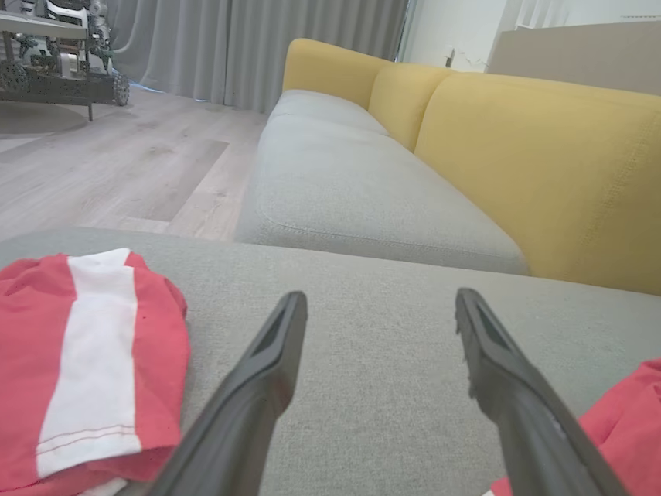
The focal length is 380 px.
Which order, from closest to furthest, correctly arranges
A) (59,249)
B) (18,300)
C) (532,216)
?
(18,300) → (59,249) → (532,216)

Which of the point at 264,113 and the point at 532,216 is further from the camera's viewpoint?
the point at 264,113

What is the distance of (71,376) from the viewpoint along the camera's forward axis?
214 millimetres

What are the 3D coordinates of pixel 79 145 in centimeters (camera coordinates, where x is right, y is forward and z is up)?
(-110.6, 181.9, 45.0)

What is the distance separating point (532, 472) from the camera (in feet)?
0.184

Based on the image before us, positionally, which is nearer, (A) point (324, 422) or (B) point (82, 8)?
(A) point (324, 422)

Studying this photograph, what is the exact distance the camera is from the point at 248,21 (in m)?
3.325

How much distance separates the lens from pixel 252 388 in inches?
2.84

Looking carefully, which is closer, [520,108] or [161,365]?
[161,365]

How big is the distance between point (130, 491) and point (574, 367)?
348 millimetres

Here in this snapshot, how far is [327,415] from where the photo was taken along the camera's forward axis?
0.241 meters

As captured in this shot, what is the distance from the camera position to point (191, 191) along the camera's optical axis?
5.127 ft

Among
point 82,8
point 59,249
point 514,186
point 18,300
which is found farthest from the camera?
point 82,8

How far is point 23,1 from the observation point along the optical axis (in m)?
2.256

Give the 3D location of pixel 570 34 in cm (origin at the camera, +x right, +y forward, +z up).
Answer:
(80.7, 119.9, 72.4)

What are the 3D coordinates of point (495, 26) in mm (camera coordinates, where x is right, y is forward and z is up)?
(756, 1691, 1020)

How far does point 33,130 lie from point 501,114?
2.030 metres

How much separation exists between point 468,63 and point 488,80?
34.75 inches

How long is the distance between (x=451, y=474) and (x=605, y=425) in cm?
10.3

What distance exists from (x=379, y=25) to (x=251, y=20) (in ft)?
3.564

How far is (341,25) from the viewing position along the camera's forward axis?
3.356m

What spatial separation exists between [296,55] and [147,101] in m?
1.189

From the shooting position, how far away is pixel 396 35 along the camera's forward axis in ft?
11.122
